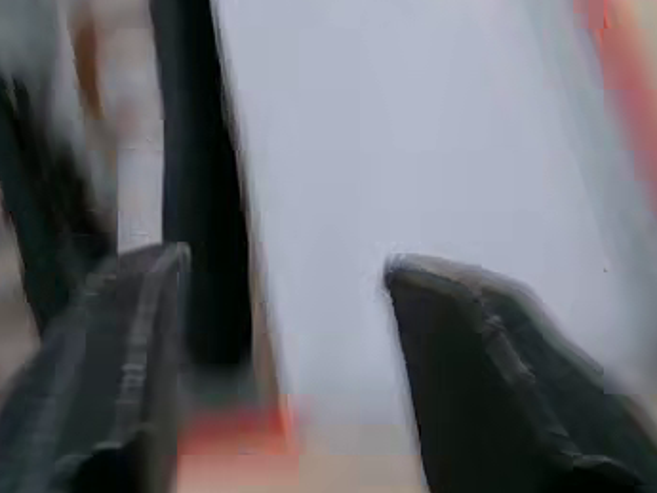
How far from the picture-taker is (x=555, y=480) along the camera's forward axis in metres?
0.07

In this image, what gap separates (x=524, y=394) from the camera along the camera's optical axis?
0.07 m

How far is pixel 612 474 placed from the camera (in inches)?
2.60

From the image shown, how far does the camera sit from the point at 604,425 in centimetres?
6.9

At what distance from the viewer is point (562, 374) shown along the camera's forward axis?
0.07 metres

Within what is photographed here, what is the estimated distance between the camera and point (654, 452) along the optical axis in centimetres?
6.8

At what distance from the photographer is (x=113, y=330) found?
0.230ft

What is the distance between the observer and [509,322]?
78mm

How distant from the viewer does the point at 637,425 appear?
69 millimetres

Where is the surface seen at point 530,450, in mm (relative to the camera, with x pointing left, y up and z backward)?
(-17, -18, -68)
